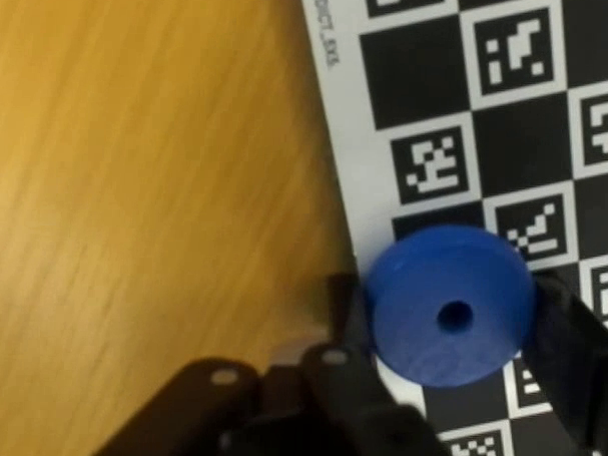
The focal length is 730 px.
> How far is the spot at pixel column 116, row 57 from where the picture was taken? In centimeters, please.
14.6 centimeters
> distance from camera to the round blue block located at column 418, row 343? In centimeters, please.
15.8 centimeters
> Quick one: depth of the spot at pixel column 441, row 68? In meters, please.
0.147 meters
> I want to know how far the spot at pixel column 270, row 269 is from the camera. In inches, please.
6.6 inches
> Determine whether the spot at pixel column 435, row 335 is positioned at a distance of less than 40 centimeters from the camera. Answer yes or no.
yes
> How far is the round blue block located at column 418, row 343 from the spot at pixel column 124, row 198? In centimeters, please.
7.0 centimeters
